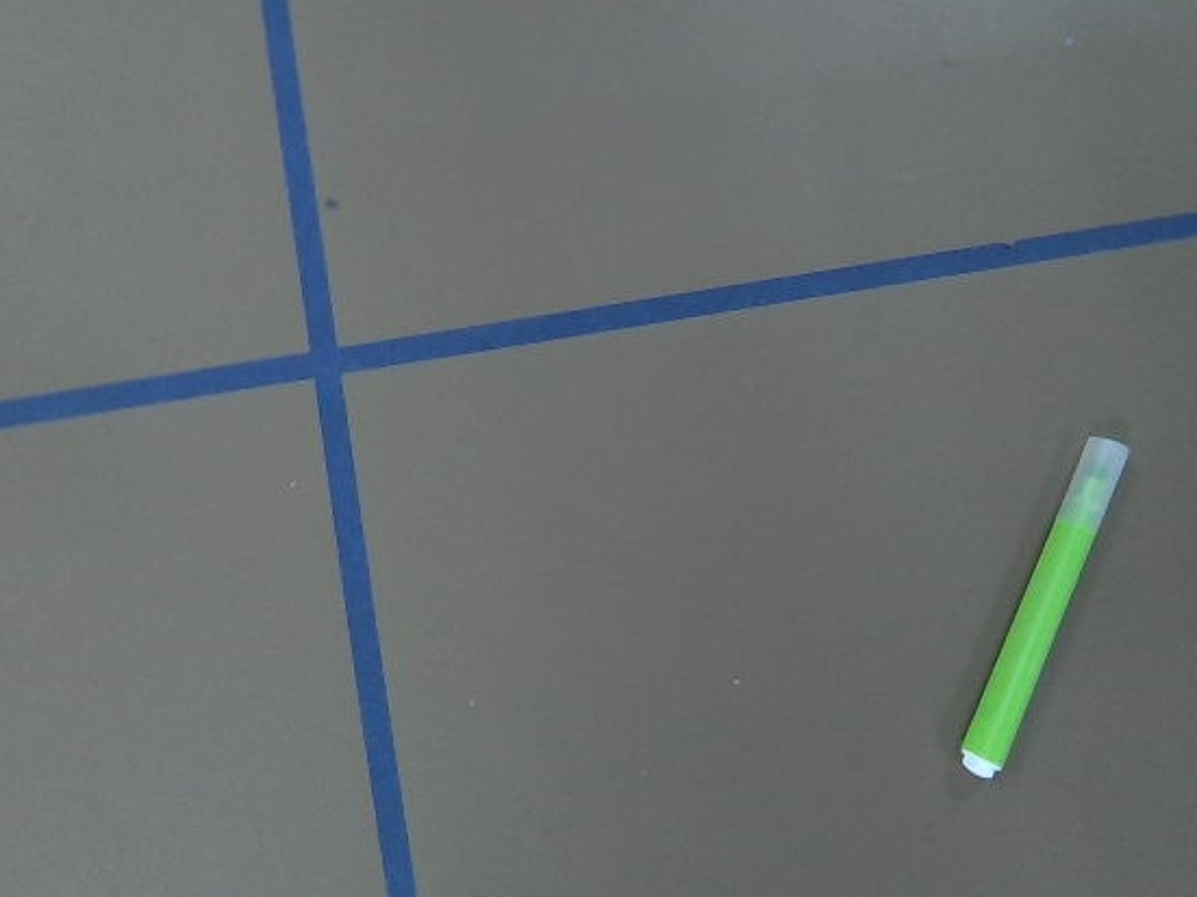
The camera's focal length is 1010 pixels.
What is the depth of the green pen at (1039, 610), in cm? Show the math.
True size ≈ 13.5 cm
Opposite edges: (974, 774), (1108, 440)
Size in the image = sqrt((1108 - 974)^2 + (774 - 440)^2) = 360 px
Depth = focal length * true size / size in the image = 1010 * 13.5 / 360 = 37.9 cm
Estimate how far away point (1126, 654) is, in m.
0.387
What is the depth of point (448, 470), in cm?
37.3
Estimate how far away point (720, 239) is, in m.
0.392
